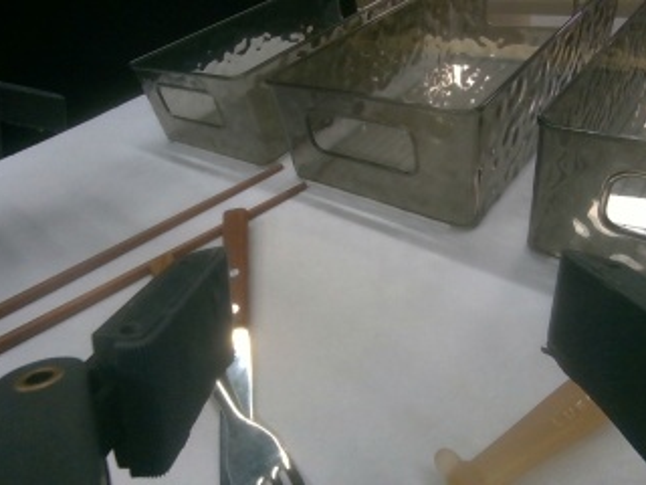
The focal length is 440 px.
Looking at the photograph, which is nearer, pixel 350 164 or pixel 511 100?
pixel 511 100

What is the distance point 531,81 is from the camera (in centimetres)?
24.6

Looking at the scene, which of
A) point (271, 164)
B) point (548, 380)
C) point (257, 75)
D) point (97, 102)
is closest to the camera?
point (548, 380)

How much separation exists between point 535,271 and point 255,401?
154 mm

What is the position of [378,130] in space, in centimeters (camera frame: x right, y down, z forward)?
(3.4, -6.9, 26.7)

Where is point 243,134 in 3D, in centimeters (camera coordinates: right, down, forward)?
(-6.2, -8.5, 35.1)

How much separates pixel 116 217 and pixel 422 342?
26.4cm

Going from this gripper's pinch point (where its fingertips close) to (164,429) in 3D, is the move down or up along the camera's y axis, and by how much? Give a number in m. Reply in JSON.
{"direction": "down", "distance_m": 0.024}

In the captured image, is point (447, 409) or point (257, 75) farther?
point (257, 75)

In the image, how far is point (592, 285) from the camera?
3.02 inches

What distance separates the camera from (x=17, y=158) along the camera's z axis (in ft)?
1.57

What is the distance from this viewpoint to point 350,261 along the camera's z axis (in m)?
0.26

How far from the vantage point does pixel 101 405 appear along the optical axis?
0.07m

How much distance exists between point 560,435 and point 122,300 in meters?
0.24

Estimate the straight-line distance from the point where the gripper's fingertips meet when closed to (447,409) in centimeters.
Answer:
9.9

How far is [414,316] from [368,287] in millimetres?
32

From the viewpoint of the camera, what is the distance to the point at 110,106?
62.6 centimetres

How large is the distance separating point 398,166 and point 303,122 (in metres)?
0.07

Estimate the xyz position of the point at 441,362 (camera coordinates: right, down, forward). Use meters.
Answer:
(0.054, 0.055, 0.196)

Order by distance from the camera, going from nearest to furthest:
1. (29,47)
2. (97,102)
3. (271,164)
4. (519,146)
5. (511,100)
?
(511,100)
(519,146)
(271,164)
(29,47)
(97,102)

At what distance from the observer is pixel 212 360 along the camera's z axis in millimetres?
90

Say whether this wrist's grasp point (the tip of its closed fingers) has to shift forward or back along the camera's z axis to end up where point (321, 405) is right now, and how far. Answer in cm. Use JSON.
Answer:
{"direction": "forward", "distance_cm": 8.2}

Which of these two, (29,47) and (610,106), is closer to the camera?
(610,106)

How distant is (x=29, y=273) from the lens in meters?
0.32

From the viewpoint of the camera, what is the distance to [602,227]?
194mm

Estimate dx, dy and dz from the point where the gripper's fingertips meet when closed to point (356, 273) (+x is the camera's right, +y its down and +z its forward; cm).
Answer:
(0.3, 1.1, 13.9)

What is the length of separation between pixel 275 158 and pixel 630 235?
0.26 metres
